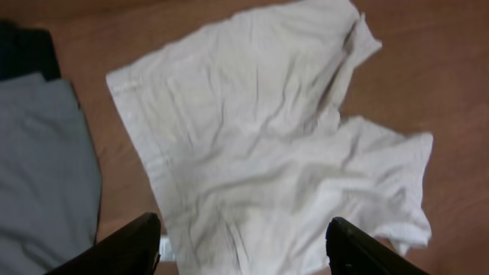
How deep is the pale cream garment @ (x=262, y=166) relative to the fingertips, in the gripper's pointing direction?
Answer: Looks like 324 millimeters.
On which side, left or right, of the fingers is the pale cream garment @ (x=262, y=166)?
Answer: Right for the pale cream garment @ (x=262, y=166).
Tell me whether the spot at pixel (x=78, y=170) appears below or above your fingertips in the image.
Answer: The spot at pixel (x=78, y=170) appears above the fingertips in the image.
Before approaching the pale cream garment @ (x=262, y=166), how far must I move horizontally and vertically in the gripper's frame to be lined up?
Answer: The gripper should go 32 millimeters right and 181 millimeters down.
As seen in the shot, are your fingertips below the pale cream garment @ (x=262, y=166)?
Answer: Yes.
